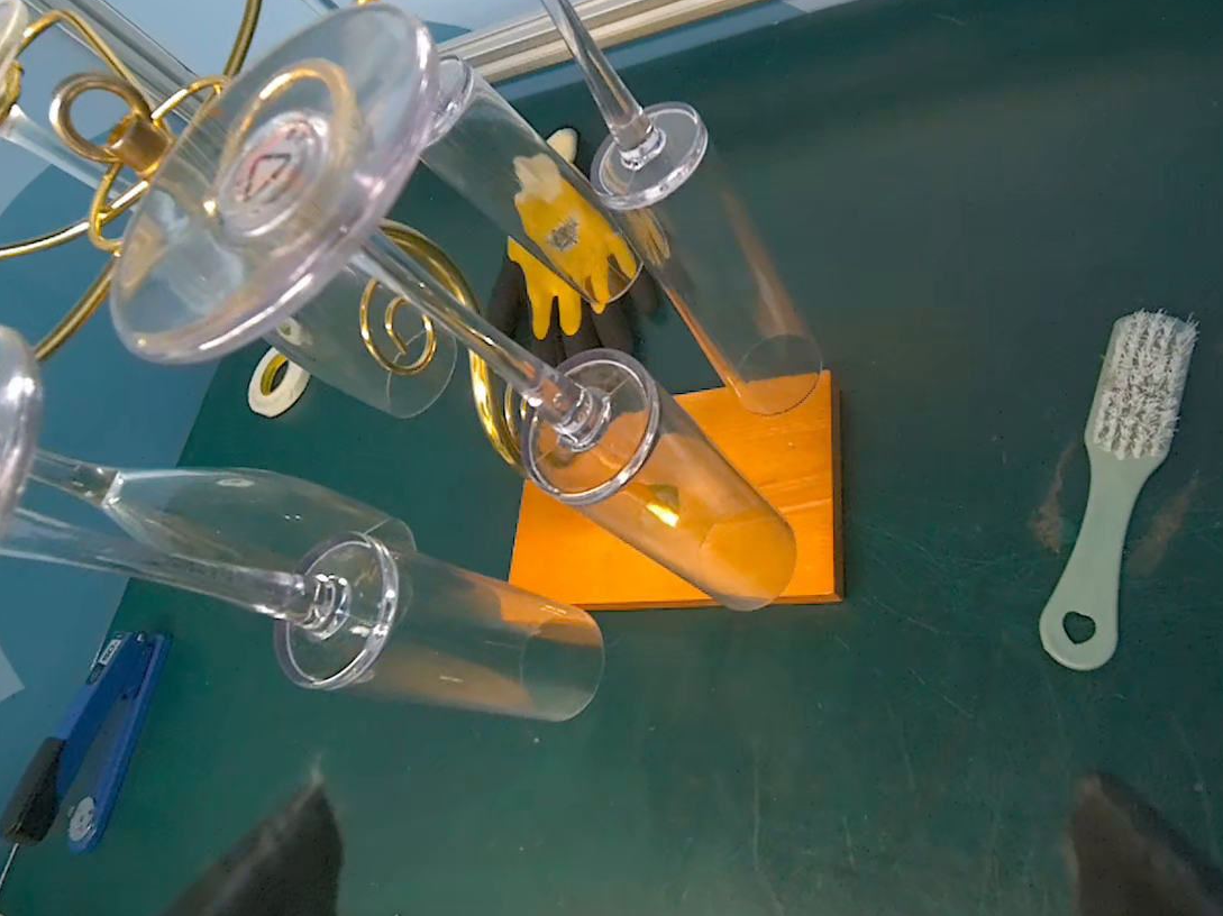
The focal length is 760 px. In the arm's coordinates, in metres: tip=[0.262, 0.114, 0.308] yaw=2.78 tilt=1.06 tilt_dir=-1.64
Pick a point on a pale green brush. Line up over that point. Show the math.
Pale green brush: at (1148, 346)
Going straight down, the gripper lands at: (991, 832)
Offset right in the picture: about 0.111 m
Offset up in the picture: about 0.192 m
Picture right, in the arm's axes = (cos(yaw), sin(yaw)) = (cos(2.78), sin(2.78)) = (-0.935, 0.354)
Picture up, in the arm's axes = (-sin(yaw), cos(yaw)) = (-0.354, -0.935)
Move = offset right * picture right + offset up * picture up = 0.111 * (-0.935, 0.354) + 0.192 * (-0.354, -0.935) = (-0.172, -0.140) m
New position = tip + move = (0.262, 0.114) + (-0.172, -0.140) = (0.090, -0.026) m
Distance to move = sqrt((-0.172)^2 + (-0.140)^2) = 0.222 m
Lined up before moving (within 0.02 m)? 0.222 >= 0.02, so no
